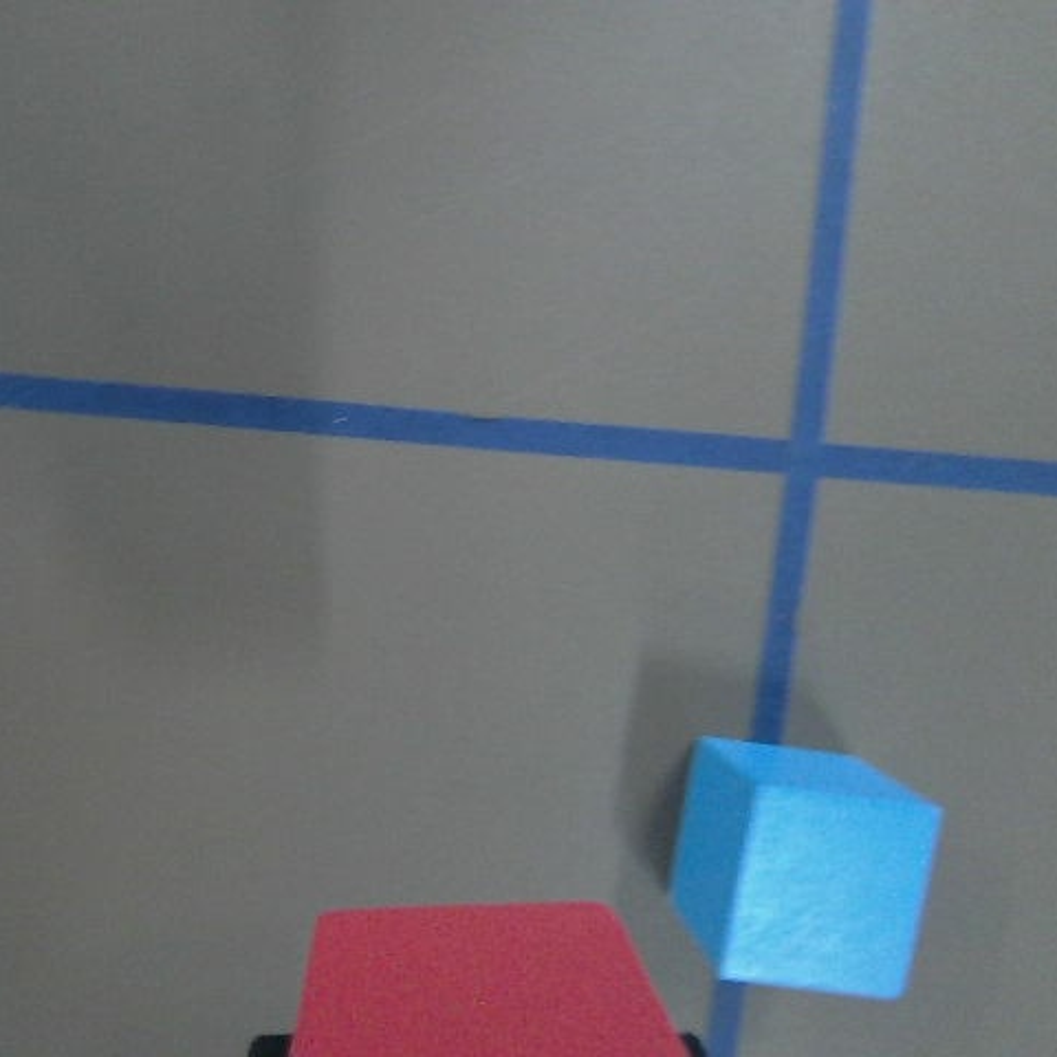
> Quick check: width of the blue block near (802, 870)? A rough figure will do.
Around 6 centimeters across.
> How far is the red block near (522, 978) from me, looking through this camera? A rough figure will do.
About 14 centimeters.
> What's the distance to the blue block near (802, 870) from the camera position? A rough figure will do.
Its depth is about 26 centimeters.
